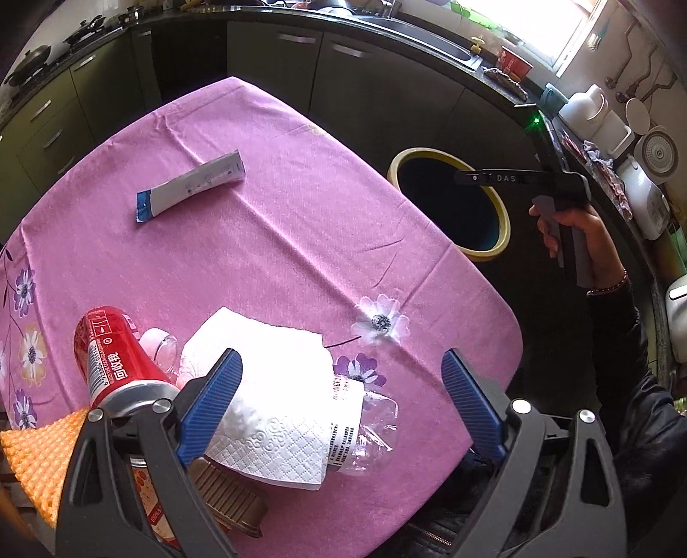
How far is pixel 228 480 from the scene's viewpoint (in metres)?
0.11

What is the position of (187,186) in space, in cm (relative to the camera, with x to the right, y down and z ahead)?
(-15.1, -9.3, 21.7)

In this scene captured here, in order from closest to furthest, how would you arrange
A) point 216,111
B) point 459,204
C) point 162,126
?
point 162,126 < point 216,111 < point 459,204

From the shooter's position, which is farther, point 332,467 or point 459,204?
point 459,204

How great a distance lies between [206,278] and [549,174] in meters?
0.36

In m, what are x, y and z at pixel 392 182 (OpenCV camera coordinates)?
(0.074, -0.144, 0.362)

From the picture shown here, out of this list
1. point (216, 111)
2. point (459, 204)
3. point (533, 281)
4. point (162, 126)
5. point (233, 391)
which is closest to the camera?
point (233, 391)

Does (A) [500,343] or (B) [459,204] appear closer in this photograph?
(A) [500,343]

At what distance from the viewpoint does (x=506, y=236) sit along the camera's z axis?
37.2 centimetres

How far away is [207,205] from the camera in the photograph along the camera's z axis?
23.4 cm

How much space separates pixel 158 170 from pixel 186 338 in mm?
208

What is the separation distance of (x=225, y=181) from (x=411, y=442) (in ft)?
0.98

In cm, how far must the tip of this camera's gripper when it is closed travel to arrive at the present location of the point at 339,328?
8.4

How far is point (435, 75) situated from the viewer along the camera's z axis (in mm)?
465

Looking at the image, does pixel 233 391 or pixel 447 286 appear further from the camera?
pixel 447 286

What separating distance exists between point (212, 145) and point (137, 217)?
0.428 feet

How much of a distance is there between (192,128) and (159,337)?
0.937 feet

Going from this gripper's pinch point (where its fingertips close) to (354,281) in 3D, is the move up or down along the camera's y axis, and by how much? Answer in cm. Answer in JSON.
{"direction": "up", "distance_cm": 3.5}

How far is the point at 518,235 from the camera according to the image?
0.70 metres

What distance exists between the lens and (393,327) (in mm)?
224

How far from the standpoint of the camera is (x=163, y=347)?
0.468ft

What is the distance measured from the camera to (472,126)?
52.8 centimetres

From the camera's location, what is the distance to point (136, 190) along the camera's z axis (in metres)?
0.22

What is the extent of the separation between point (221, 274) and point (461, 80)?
65.0 cm

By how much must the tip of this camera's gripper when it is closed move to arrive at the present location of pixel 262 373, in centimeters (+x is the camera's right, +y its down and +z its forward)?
(-4.4, 1.6, 0.5)

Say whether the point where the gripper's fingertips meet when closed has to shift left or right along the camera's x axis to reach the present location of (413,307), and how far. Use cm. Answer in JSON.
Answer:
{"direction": "right", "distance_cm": 6.6}

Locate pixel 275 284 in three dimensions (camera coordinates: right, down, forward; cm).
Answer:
(-5.5, 0.3, 21.8)
